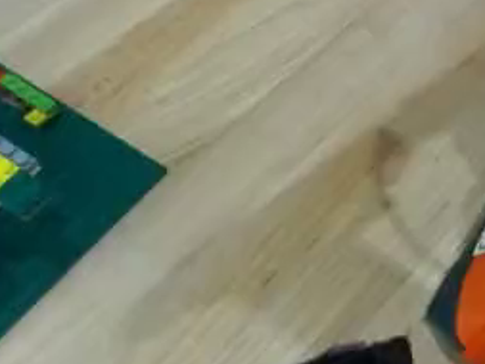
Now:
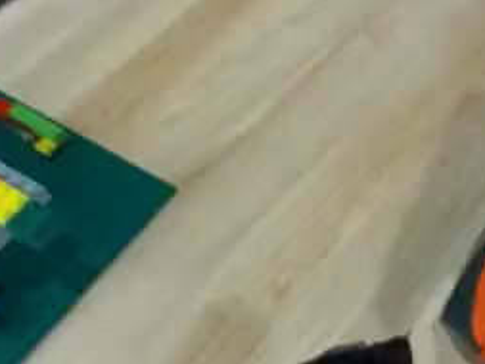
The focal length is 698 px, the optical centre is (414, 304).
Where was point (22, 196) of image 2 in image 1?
[11, 166]
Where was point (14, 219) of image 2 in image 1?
[2, 188]
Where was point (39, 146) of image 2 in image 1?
[29, 117]
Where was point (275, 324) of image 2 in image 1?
[261, 310]
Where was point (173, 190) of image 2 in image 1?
[164, 170]
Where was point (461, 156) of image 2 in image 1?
[454, 153]
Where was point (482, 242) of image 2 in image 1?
[469, 241]
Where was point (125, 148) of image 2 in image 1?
[117, 125]
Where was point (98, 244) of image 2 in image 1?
[86, 219]
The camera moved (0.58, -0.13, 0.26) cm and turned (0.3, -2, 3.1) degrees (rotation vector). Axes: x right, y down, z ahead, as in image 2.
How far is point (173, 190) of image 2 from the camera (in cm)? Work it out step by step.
In image 1: (164, 170)
Lens distortion: small
Corrected for the turn = (164, 170) rotated by (-0.3, 2, -3.1) degrees = (185, 188)
Parallax in x = 185 - 173 = 12 px
Pixels from centre = 185 - 414 = -229 px
Depth = (focal length * move right - pixels from centre * move ahead) / parallax = (698 * 0.58 - (-229) * 0.26) / 12 = (404.84 - (-59.54)) / 12 = 464.38 / 12 = 38.7 cm
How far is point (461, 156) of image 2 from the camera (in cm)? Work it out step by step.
In image 1: (454, 153)
Lens distortion: small
Corrected for the turn = (454, 153) rotated by (-0.3, 2, -3.1) degrees = (470, 154)
Parallax in x = 470 - 461 = 9 px, too small to triangulate
Depth by eye ≈ 40.9 cm
